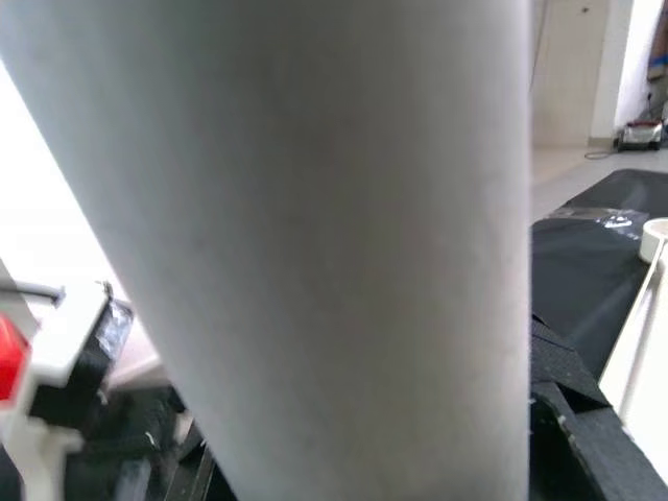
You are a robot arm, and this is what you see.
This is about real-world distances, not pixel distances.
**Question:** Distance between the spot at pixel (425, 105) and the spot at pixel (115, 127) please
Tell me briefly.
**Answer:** Around 3.1 cm.

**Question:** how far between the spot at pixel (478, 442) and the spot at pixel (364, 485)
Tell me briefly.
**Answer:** Close to 1.8 cm.

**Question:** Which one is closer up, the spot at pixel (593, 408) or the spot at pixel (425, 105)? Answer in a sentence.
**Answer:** The spot at pixel (425, 105) is closer.

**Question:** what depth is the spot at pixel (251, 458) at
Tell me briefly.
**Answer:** 6.1 cm or so.

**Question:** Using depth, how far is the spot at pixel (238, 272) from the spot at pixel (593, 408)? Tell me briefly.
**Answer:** Straight line: 5.9 cm.

